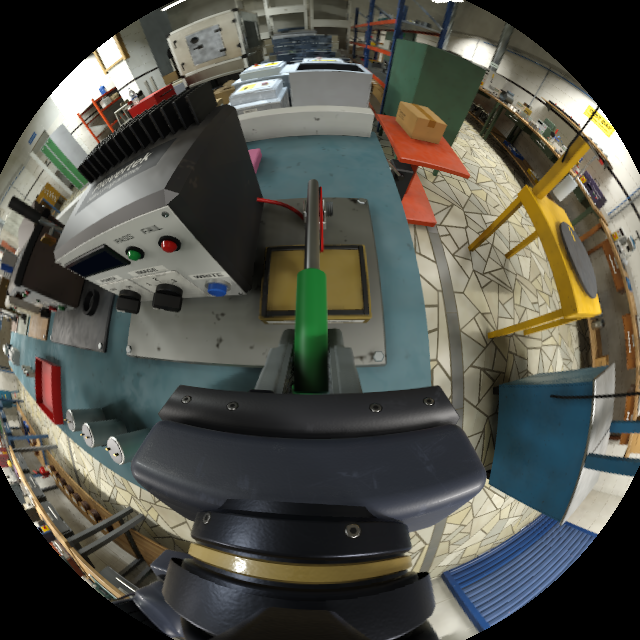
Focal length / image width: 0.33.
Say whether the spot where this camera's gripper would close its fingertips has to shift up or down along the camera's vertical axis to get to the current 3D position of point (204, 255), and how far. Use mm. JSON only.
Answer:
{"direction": "up", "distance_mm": 70}

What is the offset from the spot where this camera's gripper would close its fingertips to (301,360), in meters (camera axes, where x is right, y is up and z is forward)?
(-0.005, -0.009, -0.039)

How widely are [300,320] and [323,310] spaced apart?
0.055 ft

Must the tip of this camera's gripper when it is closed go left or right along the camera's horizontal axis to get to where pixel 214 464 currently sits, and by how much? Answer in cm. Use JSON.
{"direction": "left", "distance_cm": 2.3}

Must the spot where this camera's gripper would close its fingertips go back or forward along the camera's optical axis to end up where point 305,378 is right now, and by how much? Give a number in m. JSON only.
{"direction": "back", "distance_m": 0.044}

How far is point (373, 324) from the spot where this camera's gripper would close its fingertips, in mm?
112

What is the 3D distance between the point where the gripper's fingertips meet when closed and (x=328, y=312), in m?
0.068

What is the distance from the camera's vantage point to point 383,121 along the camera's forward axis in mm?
874

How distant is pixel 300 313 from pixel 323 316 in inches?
0.59

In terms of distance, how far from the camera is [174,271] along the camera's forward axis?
17.3cm

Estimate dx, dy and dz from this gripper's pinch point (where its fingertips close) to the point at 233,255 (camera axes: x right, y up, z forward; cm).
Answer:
(-8.1, 8.0, 3.0)

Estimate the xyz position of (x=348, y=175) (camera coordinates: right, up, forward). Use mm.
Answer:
(52, 266, 325)

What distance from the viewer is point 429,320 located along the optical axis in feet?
3.739

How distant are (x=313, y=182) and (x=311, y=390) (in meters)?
0.202

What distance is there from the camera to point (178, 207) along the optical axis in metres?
0.102

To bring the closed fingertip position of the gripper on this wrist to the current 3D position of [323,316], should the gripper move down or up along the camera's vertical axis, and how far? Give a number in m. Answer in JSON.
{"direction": "up", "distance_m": 0.018}

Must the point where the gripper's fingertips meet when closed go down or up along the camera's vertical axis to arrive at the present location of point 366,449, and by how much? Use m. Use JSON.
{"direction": "down", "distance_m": 0.021}

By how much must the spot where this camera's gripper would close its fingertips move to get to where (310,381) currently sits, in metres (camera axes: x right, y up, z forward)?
(0.000, -0.020, -0.045)

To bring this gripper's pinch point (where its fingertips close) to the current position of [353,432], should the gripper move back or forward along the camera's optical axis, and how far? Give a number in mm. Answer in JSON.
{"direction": "back", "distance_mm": 105}

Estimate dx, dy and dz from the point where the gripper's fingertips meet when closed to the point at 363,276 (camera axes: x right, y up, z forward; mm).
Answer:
(55, 65, 71)
